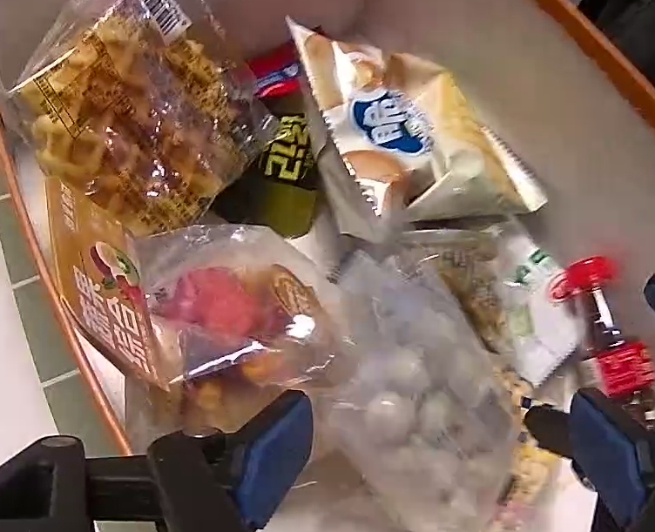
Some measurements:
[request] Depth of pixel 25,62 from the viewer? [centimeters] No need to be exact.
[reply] Close to 25cm.
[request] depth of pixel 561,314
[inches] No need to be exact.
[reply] 11in.
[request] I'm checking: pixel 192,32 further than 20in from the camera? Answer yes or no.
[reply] no
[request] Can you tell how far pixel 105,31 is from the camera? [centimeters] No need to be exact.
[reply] The depth is 21cm.
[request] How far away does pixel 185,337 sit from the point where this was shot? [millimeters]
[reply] About 186mm from the camera.
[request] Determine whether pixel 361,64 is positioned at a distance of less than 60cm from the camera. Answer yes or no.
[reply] yes
